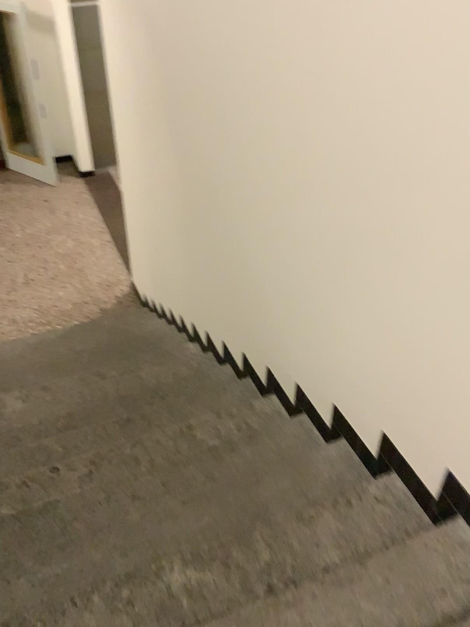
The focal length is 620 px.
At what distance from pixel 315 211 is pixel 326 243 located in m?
0.13

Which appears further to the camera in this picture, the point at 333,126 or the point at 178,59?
the point at 178,59

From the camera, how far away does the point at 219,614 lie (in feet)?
5.54

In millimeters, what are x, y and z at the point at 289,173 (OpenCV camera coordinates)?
(205, -531, 2355)

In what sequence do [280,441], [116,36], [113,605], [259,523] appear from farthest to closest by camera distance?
[116,36] > [280,441] > [259,523] > [113,605]

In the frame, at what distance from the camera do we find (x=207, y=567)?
1.90 metres

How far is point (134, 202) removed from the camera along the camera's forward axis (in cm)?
497

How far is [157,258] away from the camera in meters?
4.65

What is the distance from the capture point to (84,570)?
1982 millimetres

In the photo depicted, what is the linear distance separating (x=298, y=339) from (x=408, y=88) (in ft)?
4.16

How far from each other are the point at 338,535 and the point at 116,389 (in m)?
2.00

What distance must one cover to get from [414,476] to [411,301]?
0.60 meters

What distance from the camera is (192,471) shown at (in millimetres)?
2515

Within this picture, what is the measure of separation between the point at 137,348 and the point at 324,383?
2.17 meters

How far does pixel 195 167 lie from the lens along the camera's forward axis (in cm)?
333

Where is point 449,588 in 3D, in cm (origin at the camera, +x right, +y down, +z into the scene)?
(57, 73, 167)

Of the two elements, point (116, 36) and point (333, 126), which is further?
point (116, 36)

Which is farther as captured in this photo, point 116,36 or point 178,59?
point 116,36

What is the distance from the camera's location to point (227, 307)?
3398 millimetres

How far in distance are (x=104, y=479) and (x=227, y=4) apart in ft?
6.52

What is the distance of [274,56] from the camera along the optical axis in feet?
7.34

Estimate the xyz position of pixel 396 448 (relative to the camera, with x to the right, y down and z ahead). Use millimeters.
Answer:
(548, 454, 2105)

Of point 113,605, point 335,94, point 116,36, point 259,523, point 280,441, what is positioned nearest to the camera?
point 113,605
